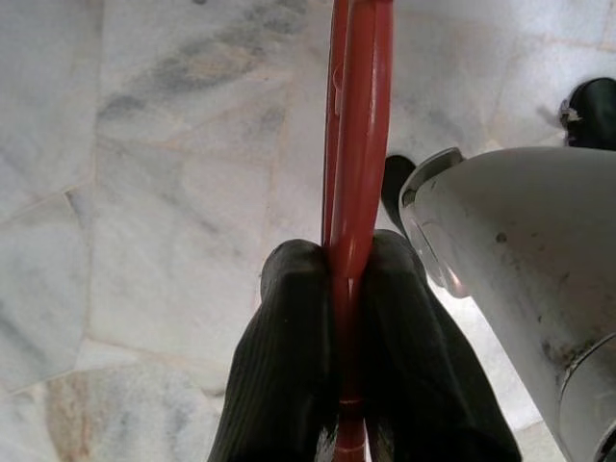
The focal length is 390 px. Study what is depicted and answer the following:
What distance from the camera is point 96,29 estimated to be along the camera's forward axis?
0.625m

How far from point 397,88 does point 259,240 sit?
0.323 meters

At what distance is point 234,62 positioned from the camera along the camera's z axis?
60.3 cm

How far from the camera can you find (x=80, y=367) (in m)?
0.739

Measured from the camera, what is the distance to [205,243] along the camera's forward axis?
66.9 centimetres

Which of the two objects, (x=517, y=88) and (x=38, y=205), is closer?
(x=517, y=88)

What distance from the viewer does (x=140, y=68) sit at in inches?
24.71

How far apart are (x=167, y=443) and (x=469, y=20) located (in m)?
0.898

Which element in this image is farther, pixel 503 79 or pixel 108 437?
pixel 108 437

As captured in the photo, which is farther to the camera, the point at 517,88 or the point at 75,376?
the point at 75,376

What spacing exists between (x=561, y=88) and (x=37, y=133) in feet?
2.772

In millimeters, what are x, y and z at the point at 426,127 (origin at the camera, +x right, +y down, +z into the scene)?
(173, -157, 591)

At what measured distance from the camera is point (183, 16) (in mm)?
602

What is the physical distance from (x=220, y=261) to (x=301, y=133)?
255 millimetres

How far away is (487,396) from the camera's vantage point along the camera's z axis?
5.9 centimetres

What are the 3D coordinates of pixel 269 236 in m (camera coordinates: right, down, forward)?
(-0.071, 0.008, 0.654)

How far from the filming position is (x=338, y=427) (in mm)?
69

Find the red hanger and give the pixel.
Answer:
(354, 143)

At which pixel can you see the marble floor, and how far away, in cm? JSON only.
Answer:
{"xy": [144, 192], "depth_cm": 66.3}
